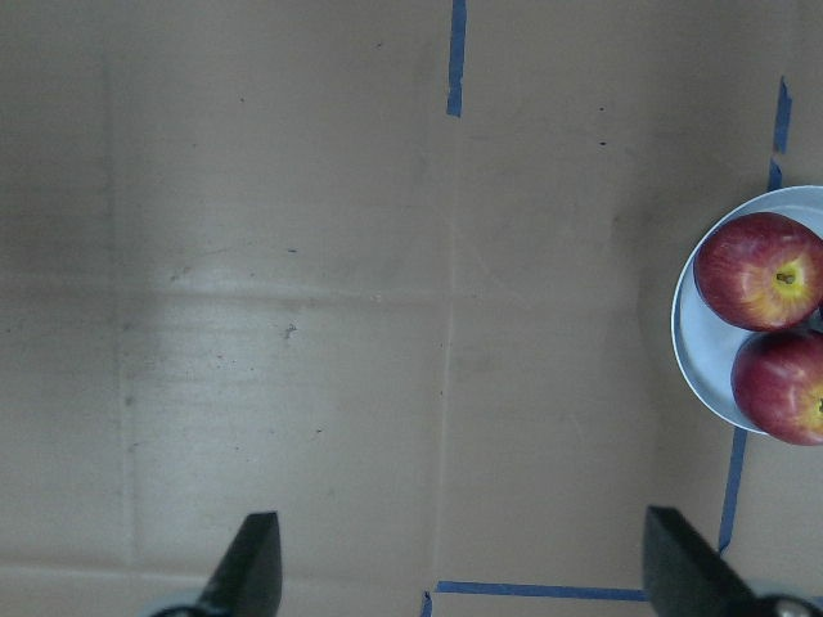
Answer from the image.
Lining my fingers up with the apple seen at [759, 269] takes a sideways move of 205 millimeters to the right.
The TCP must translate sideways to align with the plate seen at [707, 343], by 209 millimeters to the right.
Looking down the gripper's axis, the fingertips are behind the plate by 290 millimeters.
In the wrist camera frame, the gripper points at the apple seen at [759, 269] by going up.
